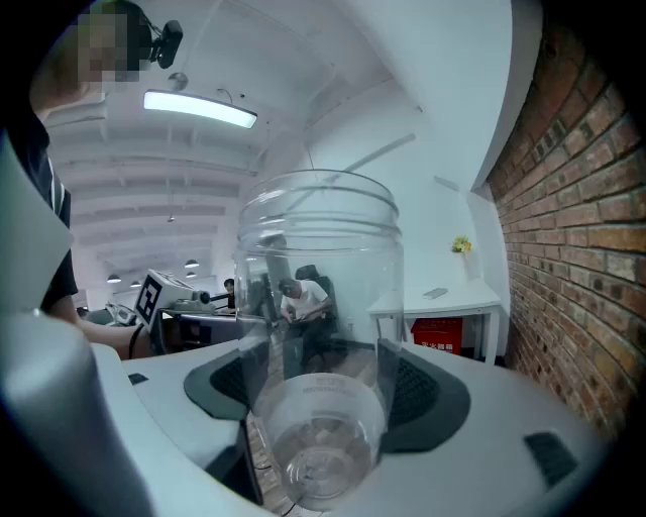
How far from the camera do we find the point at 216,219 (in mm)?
4435

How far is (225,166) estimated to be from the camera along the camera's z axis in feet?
7.60

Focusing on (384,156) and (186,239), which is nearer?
(384,156)

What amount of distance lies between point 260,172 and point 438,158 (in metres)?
3.03

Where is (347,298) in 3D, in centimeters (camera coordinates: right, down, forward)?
(1.0, 1.5, 6.0)

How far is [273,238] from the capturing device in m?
0.06

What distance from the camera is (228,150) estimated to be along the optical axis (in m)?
2.20

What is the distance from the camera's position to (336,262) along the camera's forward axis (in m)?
0.06

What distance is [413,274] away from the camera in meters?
1.31

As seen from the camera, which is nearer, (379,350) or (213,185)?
(379,350)

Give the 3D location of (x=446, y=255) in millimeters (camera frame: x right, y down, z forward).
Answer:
(1047, -39, 1095)

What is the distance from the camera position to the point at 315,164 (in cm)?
183.7

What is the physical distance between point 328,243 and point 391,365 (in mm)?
67

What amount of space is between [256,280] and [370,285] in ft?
0.16

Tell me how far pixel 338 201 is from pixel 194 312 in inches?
9.61

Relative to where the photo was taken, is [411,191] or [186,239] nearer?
[411,191]

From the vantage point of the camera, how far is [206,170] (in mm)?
2513

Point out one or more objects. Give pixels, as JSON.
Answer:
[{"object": "clear plastic cup", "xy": [319, 333]}]
